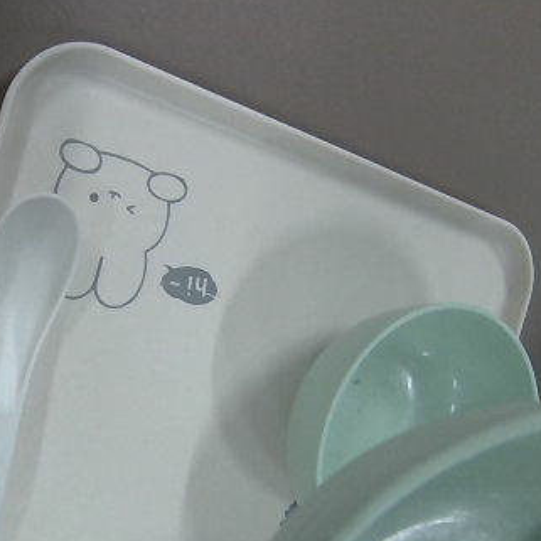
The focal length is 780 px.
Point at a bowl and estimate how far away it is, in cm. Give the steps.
Position in the image: (408, 369)
Opposite edges: (289, 428), (513, 334)
Apparent size = √((513 − 289)² + (428 − 334)²) = 243 px
Actual size ≈ 11.2 cm
Distance from the camera = focal length × actual size ÷ apparent size = 780 × 11.2 ÷ 243 = 36.0 cm
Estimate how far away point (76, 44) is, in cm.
30.0
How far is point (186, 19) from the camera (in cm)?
33.0
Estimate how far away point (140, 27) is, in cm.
32.2
